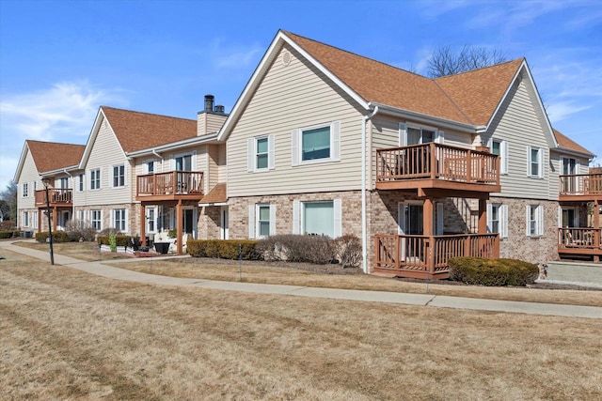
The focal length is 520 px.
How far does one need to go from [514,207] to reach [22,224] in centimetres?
4536

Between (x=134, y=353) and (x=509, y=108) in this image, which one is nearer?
(x=134, y=353)

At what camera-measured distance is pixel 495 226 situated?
21406 mm

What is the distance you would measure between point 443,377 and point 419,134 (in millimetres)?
13483

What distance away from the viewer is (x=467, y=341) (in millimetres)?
7367

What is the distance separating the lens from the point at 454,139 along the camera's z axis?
1981 centimetres

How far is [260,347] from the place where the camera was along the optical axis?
7.47m

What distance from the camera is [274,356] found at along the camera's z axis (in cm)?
703

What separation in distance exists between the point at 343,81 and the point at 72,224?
24.6 meters

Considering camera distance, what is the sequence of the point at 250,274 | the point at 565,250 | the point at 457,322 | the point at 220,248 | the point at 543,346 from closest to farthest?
the point at 543,346, the point at 457,322, the point at 250,274, the point at 220,248, the point at 565,250

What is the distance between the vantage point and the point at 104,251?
24812 mm

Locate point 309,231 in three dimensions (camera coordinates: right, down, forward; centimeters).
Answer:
(33, 114, 1895)

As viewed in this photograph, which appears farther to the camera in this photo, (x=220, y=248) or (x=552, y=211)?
(x=552, y=211)

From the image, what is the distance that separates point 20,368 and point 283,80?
49.9 feet

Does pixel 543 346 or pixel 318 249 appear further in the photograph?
pixel 318 249

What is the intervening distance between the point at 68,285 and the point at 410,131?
12.0 meters

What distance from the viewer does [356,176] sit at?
17.0 metres

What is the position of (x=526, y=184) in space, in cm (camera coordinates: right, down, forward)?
(1006, -71, 2303)

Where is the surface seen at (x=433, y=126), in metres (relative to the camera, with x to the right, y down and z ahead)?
(4.80, -2.70, 18.75)

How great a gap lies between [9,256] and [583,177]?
28628 mm

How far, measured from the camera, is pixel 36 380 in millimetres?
6340

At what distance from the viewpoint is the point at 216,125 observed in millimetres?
27938

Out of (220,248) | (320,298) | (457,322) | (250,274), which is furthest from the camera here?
(220,248)
